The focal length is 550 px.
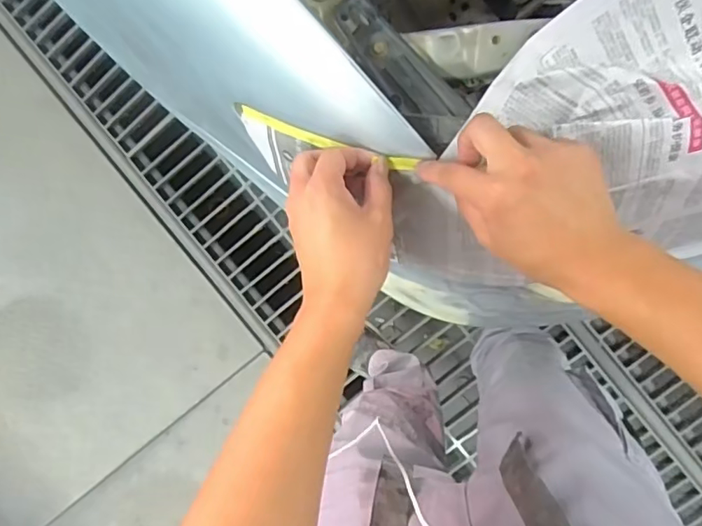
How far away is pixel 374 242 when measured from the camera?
15.61 inches

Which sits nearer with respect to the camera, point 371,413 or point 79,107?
point 371,413

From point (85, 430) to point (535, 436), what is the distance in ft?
3.654

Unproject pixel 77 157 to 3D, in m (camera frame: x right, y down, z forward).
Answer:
(-0.645, -0.250, 1.254)

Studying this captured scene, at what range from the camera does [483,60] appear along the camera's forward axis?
0.465 meters

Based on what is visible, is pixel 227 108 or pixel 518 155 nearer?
pixel 518 155

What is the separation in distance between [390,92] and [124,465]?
119.9 cm

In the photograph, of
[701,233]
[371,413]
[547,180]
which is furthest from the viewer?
[371,413]

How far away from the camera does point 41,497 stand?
1.278 metres

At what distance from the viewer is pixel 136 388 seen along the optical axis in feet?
4.209

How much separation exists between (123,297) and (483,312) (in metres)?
0.918

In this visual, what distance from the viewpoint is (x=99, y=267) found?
1268 millimetres

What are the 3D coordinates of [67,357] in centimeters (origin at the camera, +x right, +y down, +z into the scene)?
(-67.5, 22.6, 126.4)

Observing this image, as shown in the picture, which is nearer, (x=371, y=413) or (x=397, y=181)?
(x=397, y=181)

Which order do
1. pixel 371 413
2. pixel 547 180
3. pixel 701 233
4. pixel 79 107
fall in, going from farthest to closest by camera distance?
pixel 79 107, pixel 371 413, pixel 701 233, pixel 547 180

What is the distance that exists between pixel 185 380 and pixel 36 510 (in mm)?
483

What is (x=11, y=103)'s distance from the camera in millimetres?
1250

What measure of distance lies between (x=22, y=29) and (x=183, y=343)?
2.706ft

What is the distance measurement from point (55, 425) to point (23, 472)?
0.138 meters

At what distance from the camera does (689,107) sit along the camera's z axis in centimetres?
44.9

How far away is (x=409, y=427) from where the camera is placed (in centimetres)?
80.6

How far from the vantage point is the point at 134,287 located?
4.166 ft

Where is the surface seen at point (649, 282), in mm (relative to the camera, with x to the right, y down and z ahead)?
(180, 12, 351)
